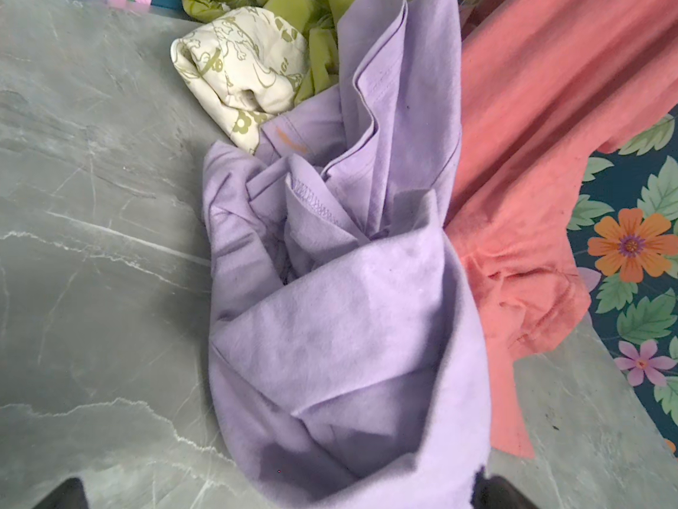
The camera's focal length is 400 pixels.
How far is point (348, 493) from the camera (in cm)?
17.0
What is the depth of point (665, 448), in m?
0.446
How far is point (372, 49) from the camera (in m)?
0.258
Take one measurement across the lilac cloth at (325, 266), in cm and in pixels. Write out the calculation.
Real span ≈ 13.3 cm
Endpoints: (213, 276), (456, 256)
Span in the image = √((456 − 213)² + (276 − 256)²) = 244 px
